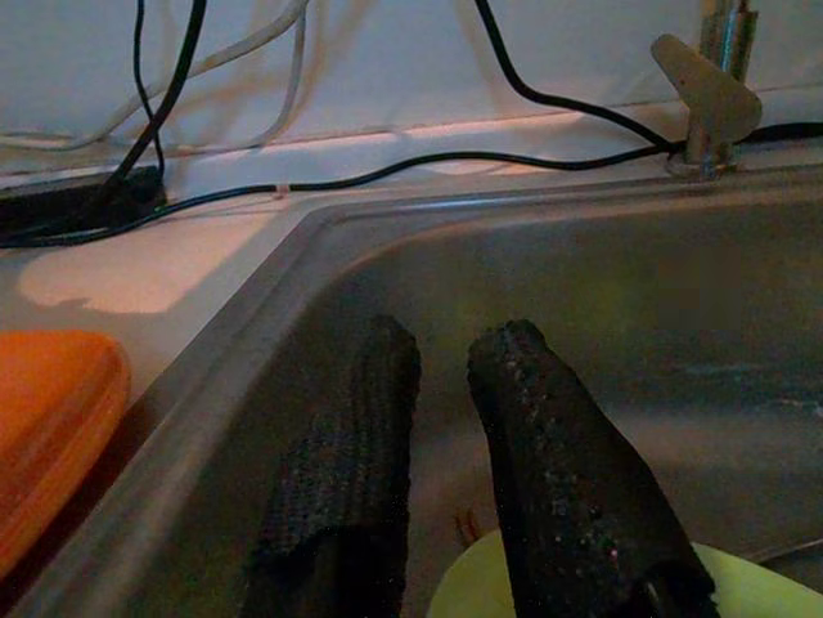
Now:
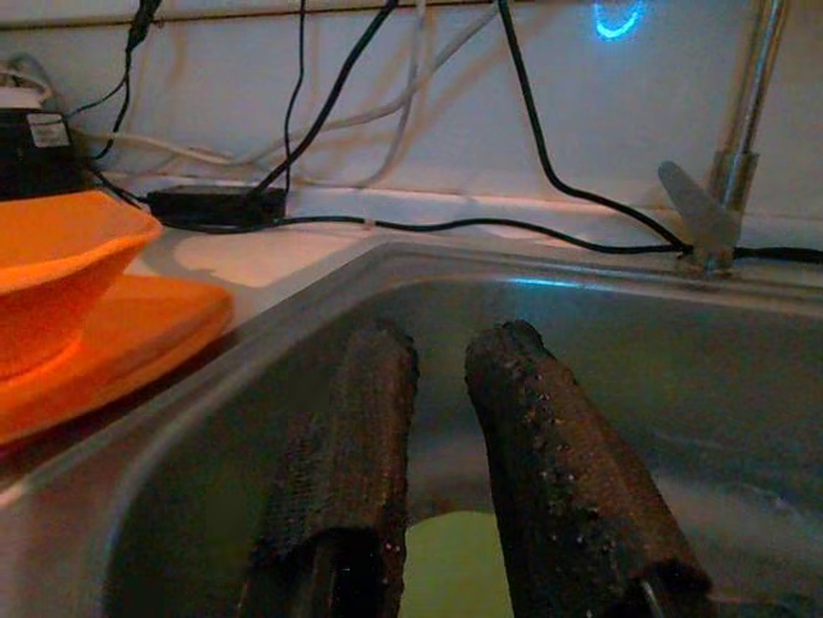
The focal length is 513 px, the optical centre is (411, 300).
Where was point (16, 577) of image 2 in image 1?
out of view
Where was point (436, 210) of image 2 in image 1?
[363, 156]
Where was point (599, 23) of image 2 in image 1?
out of view
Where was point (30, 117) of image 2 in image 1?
out of view
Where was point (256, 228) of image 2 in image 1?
[131, 226]
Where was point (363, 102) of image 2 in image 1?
[241, 25]
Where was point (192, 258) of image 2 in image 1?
[47, 287]
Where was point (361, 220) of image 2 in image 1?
[272, 188]
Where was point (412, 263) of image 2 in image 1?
[359, 230]
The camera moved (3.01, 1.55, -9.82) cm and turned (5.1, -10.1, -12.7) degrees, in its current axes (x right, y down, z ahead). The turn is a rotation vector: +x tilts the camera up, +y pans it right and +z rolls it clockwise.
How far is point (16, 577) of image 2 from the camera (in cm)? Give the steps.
Match in image 1: out of view, so can't triangulate
Depth ~ 13.9 cm
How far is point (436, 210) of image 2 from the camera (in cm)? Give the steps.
Match in image 1: (363, 156)
Lens distortion: small
With the camera's turn undone = (363, 156) rotated by (-5.1, 10.1, 12.7) degrees = (480, 207)
Parallax in x = 480 - 436 = 44 px
Pixels from centre = 480 - 411 = 69 px
Depth = (focal length * move right - pixels from centre * move ahead) / parallax = (513 * 3.01 - 69 * (-9.82)) / 44 = (1544.13 - (-677.58)) / 44 = 2221.71 / 44 = 50.5 cm
